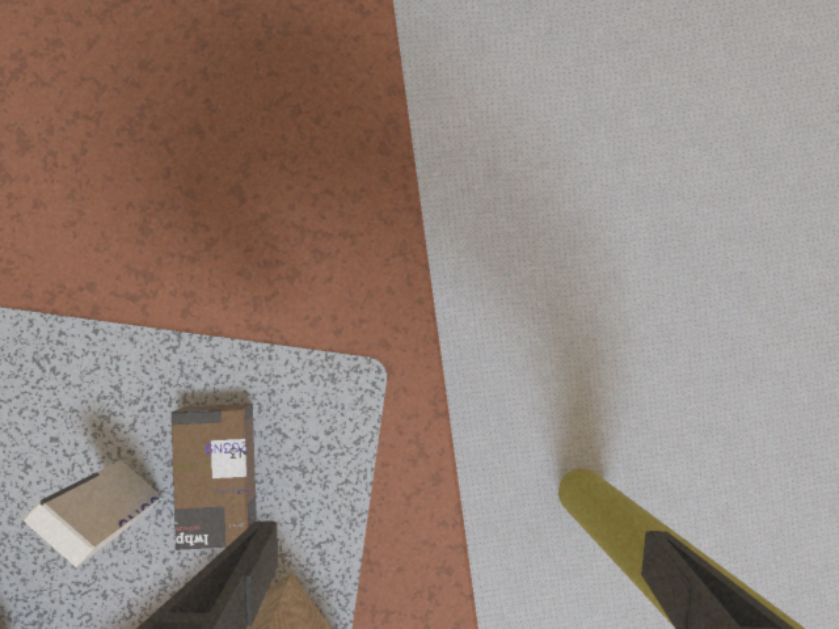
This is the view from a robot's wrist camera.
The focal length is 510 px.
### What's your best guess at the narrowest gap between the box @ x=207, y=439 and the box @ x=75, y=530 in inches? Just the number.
0.4

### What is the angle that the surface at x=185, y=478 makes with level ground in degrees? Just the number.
0

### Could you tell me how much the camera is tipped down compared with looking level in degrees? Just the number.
87

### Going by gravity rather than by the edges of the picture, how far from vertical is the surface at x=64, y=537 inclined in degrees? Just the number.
90

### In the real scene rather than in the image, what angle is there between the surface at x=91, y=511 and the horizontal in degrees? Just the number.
90

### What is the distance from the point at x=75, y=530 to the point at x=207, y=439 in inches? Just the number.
2.2

